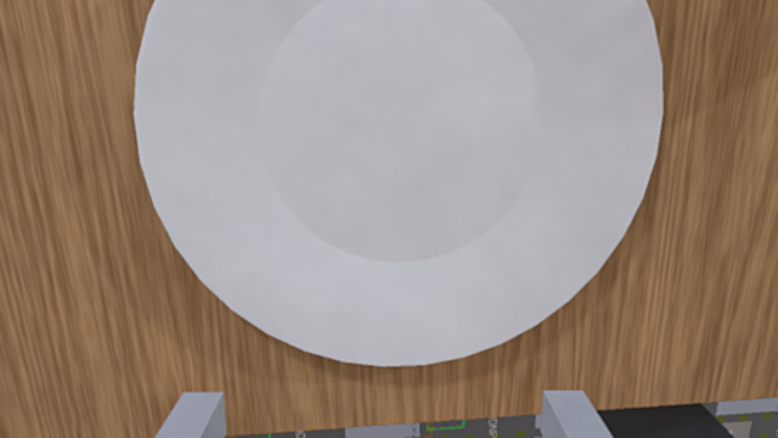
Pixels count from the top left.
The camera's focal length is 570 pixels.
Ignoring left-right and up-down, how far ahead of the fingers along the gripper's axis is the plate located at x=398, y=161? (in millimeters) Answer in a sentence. The plate located at x=398, y=161 lies ahead of the gripper tips, along the gripper axis, by 187 millimeters.
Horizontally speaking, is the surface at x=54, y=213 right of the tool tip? no
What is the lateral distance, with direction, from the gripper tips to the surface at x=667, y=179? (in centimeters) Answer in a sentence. I need to move sideways to line up with the surface at x=667, y=179, and the move is 16.0 centimeters right.
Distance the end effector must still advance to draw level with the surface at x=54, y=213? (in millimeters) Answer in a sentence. Only counting the approach direction, the surface at x=54, y=213 is forward of the fingertip plane by 180 millimeters.
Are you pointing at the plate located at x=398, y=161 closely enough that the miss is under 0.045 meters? yes
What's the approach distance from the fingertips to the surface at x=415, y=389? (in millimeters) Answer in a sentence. The forward offset of the surface at x=415, y=389 from the gripper's fingertips along the gripper's pointing direction is 202 millimeters.
